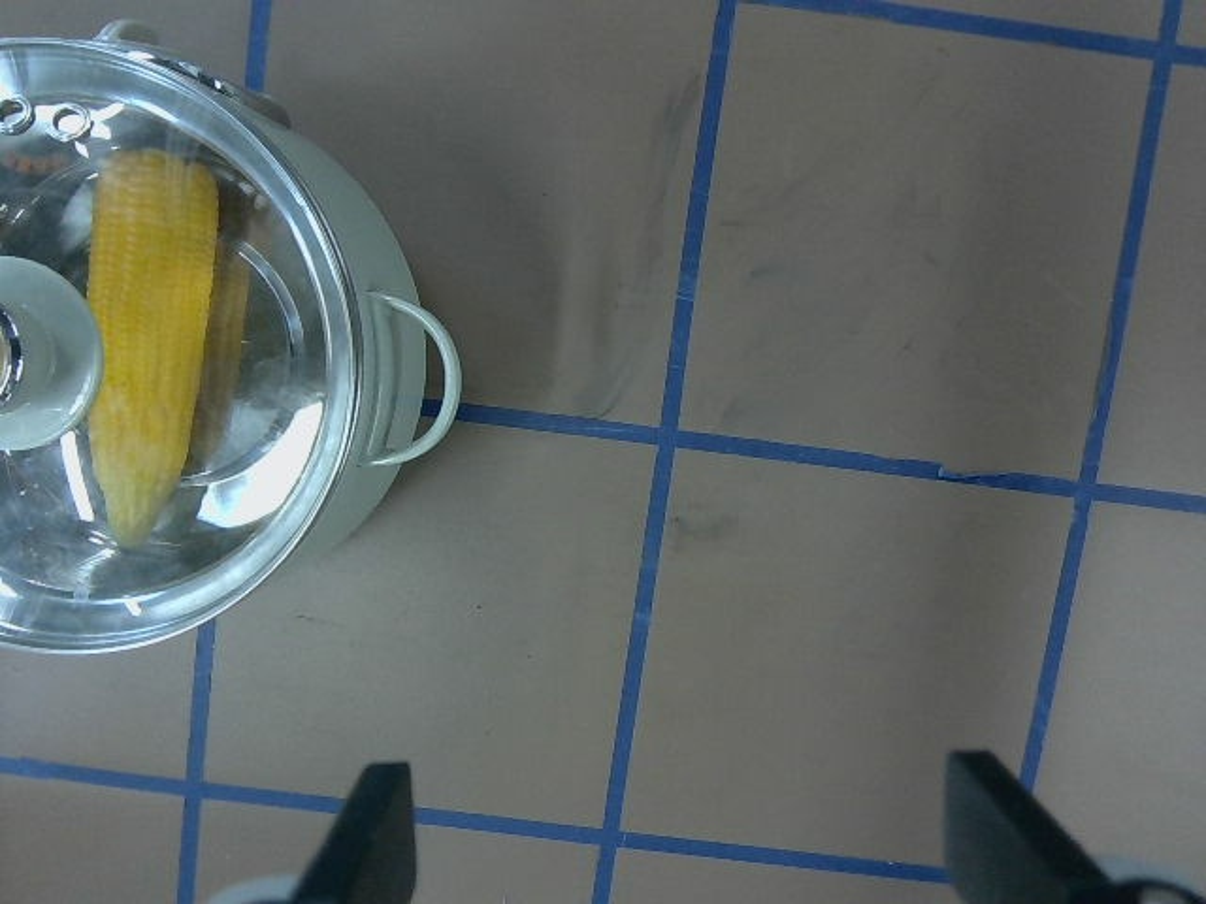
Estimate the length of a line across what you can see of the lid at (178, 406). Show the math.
Physical span ~ 21.9 cm
Edges: (178, 72), (178, 629)
Span in the image = 629 - 72 = 557 px
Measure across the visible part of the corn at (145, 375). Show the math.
Physical span ~ 16.7 cm
Edges: (135, 544), (159, 151)
Span in the image = sqrt((159 - 135)**2 + (544 - 151)**2) = 394 px
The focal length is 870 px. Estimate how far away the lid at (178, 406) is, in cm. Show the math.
Distance = focal length * physical span / span in the image = 870 * 21.9 / 557 = 34.2 cm
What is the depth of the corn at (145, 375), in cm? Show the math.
Distance = focal length * physical span / span in the image = 870 * 16.7 / 394 = 36.9 cm
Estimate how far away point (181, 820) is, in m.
0.51
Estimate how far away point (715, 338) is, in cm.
47.5
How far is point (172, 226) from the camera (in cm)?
37.7
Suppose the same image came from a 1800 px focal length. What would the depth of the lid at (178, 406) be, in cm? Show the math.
Distance = focal length * physical span / span in the image = 1800 * 21.9 / 557 = 70.8 cm
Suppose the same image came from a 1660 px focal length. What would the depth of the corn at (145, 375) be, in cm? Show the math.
Distance = focal length * physical span / span in the image = 1660 * 16.7 / 394 = 70.4 cm
